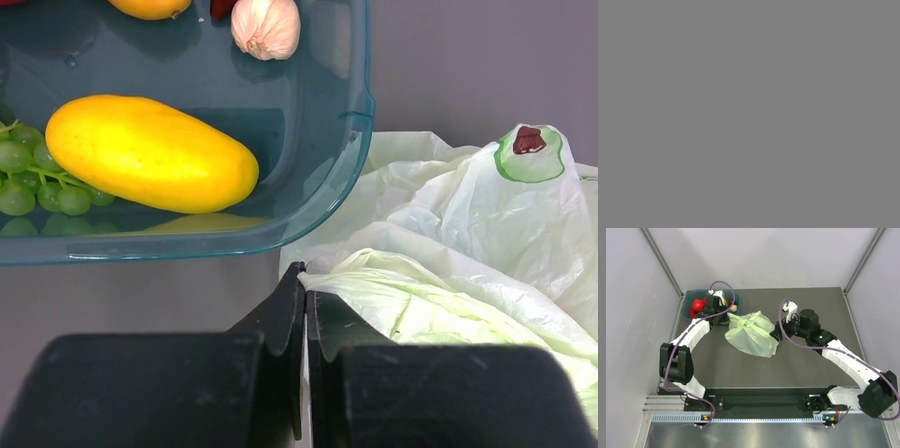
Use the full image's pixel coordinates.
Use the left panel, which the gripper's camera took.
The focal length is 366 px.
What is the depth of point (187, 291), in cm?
26.4
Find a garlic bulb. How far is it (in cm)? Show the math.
Position in the image: (266, 26)
Opposite edges: (231, 30), (300, 30)
Span in the image = 300 - 231 = 69 px
Real span: about 4.6 cm
Depth = focal length * real span / span in the image = 366 * 4.6 / 69 = 24.4 cm
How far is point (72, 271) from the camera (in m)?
0.249
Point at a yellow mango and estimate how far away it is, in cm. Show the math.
Position in the image: (151, 154)
Opposite edges: (134, 201), (169, 106)
Span in the image = sqrt((169 - 134)^2 + (201 - 106)^2) = 101 px
Real span: about 6.0 cm
Depth = focal length * real span / span in the image = 366 * 6.0 / 101 = 21.7 cm
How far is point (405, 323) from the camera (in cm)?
13.9
